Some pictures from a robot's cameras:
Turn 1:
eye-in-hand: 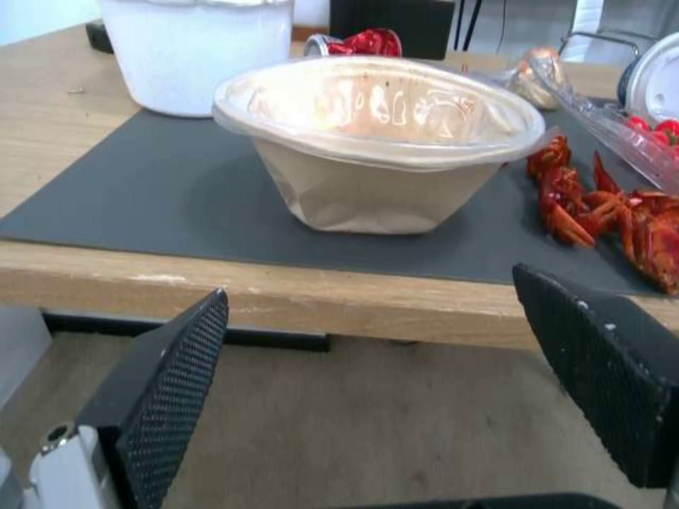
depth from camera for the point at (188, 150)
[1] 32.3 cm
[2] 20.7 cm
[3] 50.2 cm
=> 1
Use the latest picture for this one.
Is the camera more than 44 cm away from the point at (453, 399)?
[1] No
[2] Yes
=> 2
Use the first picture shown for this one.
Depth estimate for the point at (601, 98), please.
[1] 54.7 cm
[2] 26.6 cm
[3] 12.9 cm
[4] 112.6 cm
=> 1
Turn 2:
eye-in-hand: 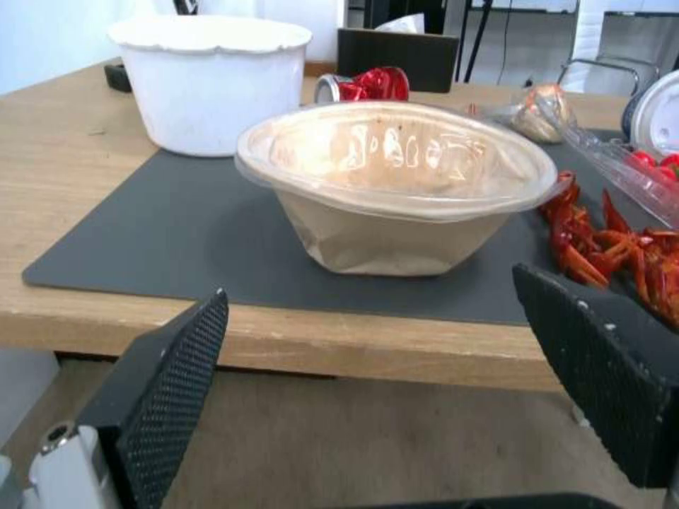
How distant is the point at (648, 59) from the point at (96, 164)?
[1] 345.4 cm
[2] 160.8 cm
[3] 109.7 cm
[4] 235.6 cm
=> 1
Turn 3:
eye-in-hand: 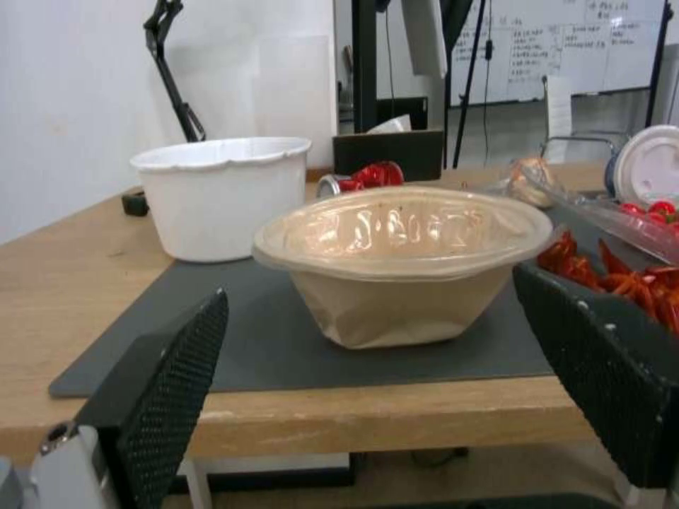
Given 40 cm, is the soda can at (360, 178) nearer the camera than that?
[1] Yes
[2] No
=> 2
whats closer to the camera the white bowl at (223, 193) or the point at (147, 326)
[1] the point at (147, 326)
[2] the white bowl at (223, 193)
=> 1
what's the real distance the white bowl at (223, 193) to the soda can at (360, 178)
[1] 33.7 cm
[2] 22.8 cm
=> 2
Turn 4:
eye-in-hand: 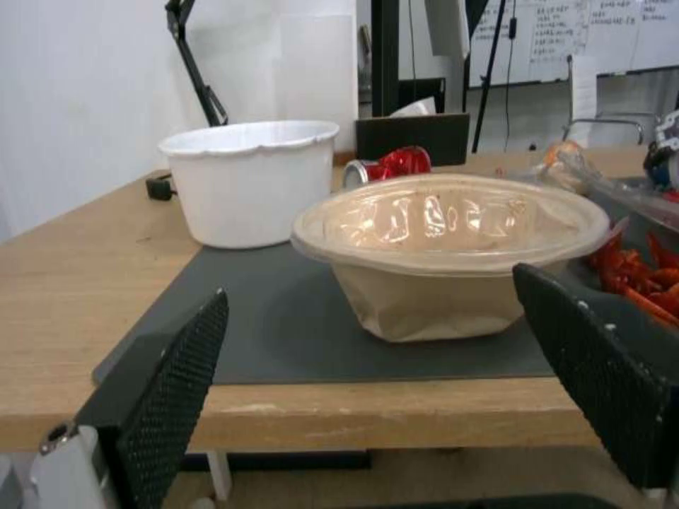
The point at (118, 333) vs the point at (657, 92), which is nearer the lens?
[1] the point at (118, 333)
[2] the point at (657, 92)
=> 1
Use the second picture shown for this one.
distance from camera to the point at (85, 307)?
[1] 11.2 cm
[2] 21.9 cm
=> 2
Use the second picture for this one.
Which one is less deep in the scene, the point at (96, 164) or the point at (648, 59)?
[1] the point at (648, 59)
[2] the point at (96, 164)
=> 2
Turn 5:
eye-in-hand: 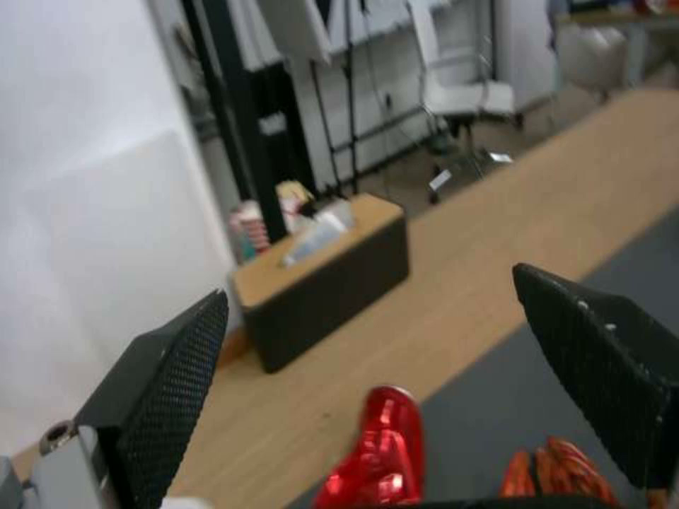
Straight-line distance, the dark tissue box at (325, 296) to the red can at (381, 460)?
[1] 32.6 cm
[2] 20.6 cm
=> 2
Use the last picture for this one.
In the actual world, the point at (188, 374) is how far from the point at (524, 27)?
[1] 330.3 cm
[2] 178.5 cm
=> 1
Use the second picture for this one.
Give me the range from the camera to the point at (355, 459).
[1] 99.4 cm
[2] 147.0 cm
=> 1
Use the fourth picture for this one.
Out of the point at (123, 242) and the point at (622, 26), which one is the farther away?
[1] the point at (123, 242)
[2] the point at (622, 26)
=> 2
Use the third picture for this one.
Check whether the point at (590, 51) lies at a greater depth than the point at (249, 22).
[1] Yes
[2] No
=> 1
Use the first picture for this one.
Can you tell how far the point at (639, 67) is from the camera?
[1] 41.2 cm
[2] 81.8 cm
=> 1
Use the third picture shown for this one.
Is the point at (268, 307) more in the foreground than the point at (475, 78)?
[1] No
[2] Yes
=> 2
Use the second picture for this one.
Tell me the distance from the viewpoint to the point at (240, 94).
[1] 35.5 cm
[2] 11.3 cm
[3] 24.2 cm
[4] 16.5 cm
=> 1
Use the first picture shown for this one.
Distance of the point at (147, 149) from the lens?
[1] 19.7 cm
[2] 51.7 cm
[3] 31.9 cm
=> 3
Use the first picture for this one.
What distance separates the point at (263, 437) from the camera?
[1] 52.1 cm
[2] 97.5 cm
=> 2
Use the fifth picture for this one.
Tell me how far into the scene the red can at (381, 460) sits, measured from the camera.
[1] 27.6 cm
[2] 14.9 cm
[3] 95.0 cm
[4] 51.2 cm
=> 1
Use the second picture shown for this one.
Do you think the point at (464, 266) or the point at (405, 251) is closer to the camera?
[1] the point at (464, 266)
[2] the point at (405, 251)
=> 2
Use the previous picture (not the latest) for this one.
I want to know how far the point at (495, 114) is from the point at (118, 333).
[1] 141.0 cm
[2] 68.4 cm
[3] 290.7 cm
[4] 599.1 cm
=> 3
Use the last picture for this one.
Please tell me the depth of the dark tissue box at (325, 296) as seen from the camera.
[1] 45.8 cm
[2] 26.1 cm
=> 1
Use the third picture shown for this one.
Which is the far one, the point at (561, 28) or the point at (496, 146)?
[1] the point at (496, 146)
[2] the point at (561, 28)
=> 1
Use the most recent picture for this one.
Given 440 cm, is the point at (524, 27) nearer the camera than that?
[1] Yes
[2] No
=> 1
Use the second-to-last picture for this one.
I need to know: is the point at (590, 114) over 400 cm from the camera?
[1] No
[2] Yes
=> 1
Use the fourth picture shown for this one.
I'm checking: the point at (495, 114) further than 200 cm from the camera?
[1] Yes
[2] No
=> 1
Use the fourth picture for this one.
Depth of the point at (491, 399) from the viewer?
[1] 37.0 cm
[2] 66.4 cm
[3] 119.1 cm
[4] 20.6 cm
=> 4
